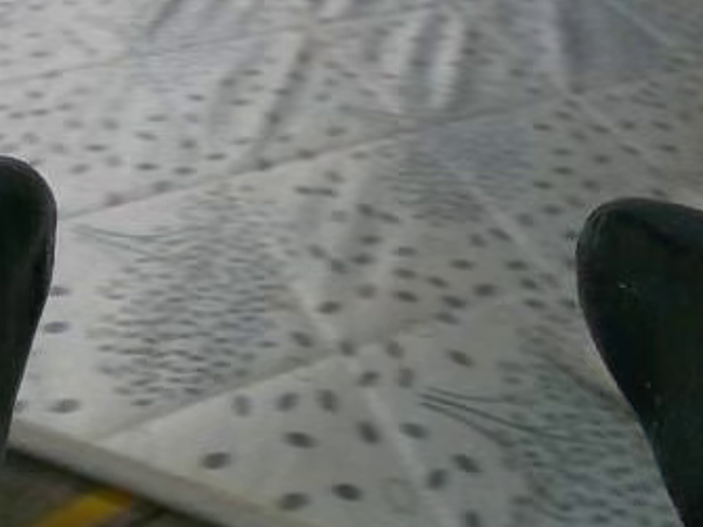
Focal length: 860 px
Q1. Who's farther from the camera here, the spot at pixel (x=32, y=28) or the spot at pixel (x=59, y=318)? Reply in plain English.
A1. When the spot at pixel (x=32, y=28) and the spot at pixel (x=59, y=318) are compared by camera distance, the farther is the spot at pixel (x=32, y=28).

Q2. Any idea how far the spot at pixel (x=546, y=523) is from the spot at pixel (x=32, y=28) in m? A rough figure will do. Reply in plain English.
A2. The actual distance between the spot at pixel (x=546, y=523) and the spot at pixel (x=32, y=28) is close to 0.34 m.

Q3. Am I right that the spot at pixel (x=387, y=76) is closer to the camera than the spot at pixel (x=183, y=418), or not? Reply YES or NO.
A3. NO

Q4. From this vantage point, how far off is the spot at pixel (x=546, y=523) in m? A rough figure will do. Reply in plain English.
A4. In this image, the depth of the spot at pixel (x=546, y=523) is roughly 0.28 m.

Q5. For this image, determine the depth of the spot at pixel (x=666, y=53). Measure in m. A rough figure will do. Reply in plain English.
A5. The depth of the spot at pixel (x=666, y=53) is 0.50 m.

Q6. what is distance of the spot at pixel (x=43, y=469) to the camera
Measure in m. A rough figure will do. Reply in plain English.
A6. The distance between the lens and the spot at pixel (x=43, y=469) is 0.27 m.

